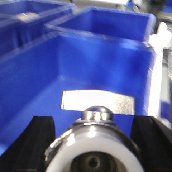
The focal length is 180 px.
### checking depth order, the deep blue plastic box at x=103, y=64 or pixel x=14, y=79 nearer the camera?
It's pixel x=14, y=79.

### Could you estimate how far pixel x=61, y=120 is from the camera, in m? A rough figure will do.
Close to 0.46 metres.

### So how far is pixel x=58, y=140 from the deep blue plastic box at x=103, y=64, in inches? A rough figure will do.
Estimated: 19 inches.

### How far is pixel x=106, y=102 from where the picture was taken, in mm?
Close to 170 millimetres.

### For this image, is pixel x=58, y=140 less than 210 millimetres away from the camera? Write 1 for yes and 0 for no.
1

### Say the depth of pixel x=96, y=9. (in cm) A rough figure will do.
Maybe 92 centimetres.

